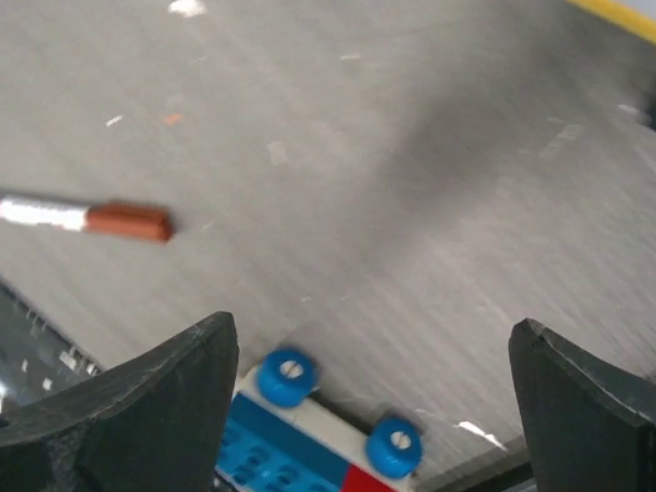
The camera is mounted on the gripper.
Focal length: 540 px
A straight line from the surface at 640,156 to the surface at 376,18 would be 11 centimetres long.
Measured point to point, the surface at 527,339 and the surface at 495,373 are 13 centimetres apart.
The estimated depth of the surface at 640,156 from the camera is 19 centimetres.
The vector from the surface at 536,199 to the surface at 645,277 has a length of 6 centimetres.
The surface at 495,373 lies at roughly 24 centimetres from the camera.
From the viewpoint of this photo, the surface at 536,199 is 21 centimetres away.
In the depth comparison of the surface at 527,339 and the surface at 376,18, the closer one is the surface at 527,339.
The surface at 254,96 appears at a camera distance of 23 centimetres.
